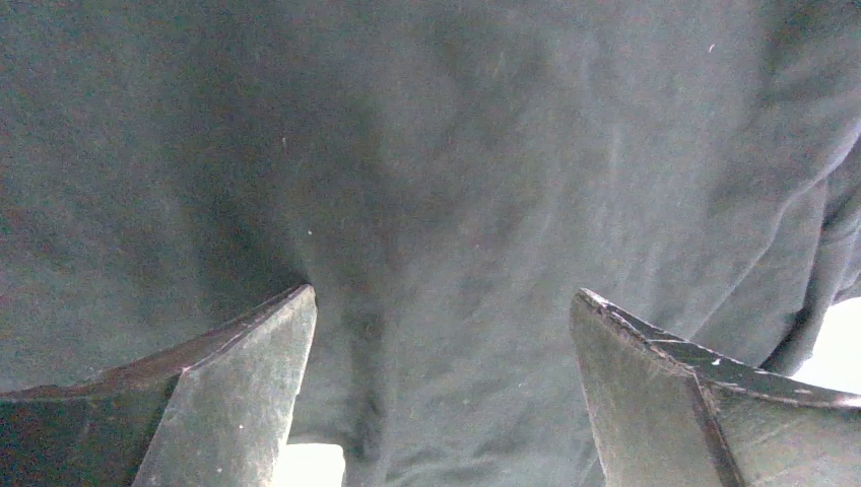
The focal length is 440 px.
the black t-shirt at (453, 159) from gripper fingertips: 4.9 cm
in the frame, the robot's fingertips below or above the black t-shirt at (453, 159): below
